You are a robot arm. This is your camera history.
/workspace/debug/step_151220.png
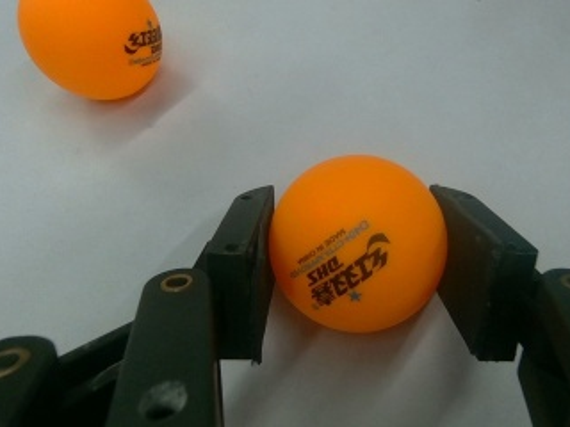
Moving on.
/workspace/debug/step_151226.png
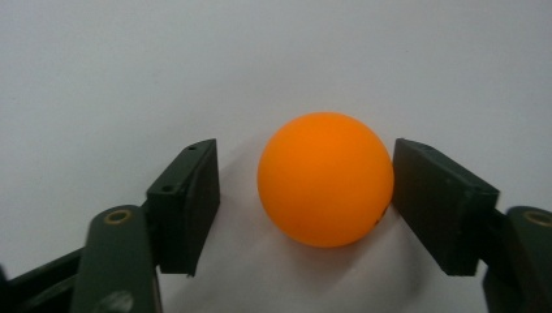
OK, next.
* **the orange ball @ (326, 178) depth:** 0.071 metres
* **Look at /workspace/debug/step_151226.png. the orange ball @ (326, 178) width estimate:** 0.037 metres
